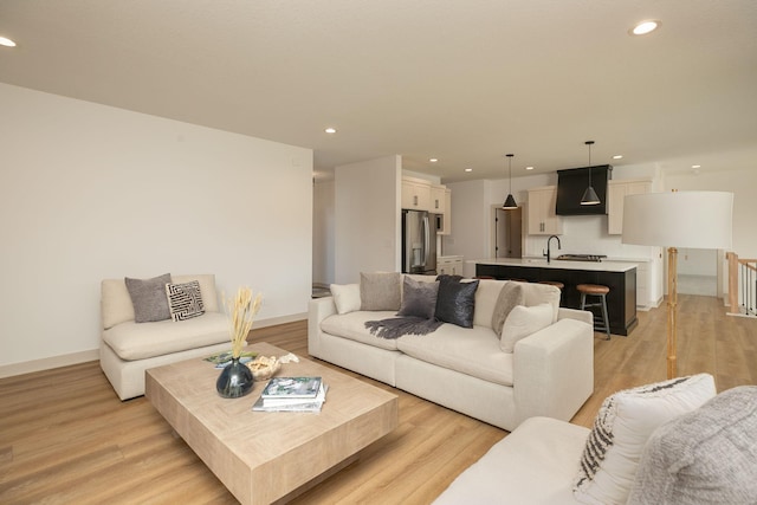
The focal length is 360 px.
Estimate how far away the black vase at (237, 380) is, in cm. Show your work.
Endpoints: (235, 358), (235, 398)
Real size: about 22.9 cm
Apparent size = 398 - 358 = 40 px
Depth = focal length * real size / apparent size = 360 * 22.9 / 40 = 206.1 cm
